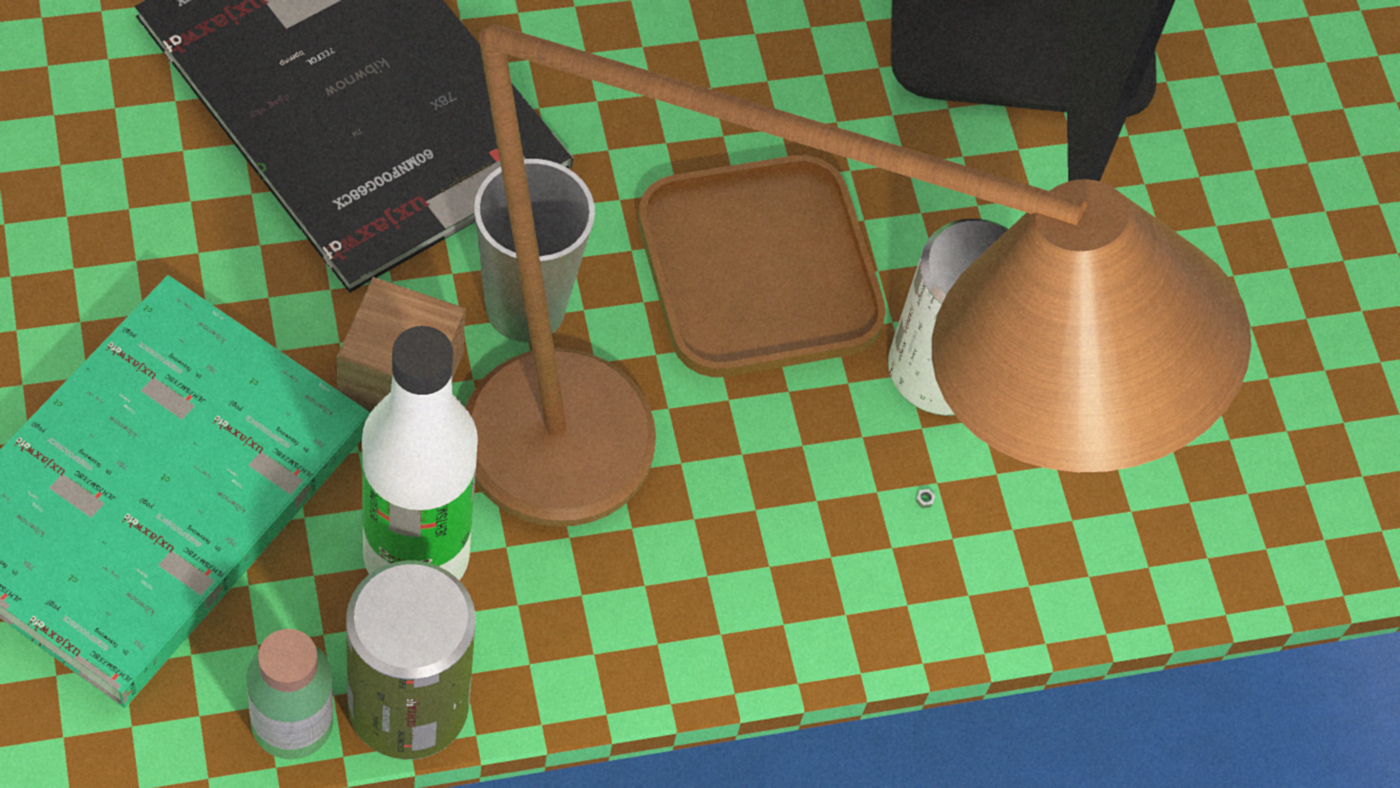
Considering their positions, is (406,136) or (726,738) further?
(406,136)

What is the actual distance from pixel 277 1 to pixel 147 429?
31.3cm

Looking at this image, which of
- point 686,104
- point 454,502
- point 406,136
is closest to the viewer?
point 686,104

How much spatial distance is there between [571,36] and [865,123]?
19.3 cm

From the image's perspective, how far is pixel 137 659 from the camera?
151.8cm

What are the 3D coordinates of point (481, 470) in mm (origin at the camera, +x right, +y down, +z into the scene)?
(-124, 43, 1599)

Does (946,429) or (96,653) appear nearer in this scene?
(96,653)

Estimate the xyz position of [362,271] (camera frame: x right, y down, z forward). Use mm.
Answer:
(-199, -72, 1659)

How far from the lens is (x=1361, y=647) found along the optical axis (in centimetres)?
232.8

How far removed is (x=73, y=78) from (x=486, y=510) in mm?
384

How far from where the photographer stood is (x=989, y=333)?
1.24 m

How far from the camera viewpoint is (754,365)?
5.444 ft

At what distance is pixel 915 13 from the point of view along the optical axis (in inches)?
70.57

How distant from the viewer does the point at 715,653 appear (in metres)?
1.58

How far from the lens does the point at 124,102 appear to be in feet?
5.62

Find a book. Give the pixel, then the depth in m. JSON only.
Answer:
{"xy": [158, 485], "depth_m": 1.568}

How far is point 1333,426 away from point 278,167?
2.140 ft

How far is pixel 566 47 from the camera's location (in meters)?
1.31
